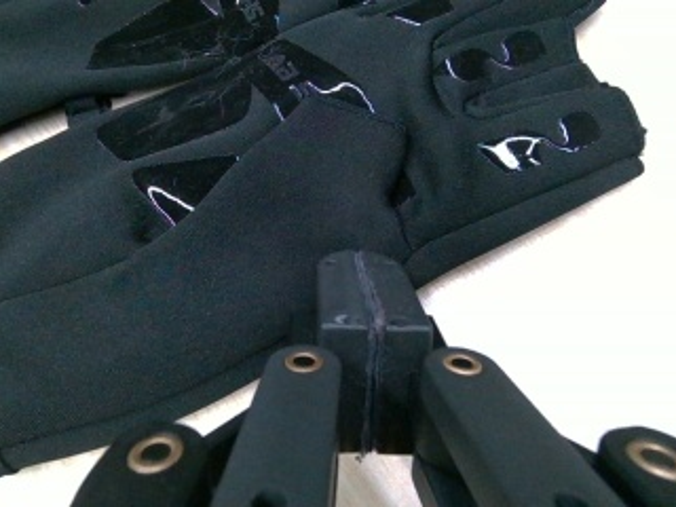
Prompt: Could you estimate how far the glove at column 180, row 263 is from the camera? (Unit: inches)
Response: ~4.7 inches

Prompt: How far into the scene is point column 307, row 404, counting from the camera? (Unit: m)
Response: ~0.061 meters

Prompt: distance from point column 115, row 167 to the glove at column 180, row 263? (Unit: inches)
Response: ~1.9 inches

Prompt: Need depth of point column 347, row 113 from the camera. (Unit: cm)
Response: ~15.3 centimeters

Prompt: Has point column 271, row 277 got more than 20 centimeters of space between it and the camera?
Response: No

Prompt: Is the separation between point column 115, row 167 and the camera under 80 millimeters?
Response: No

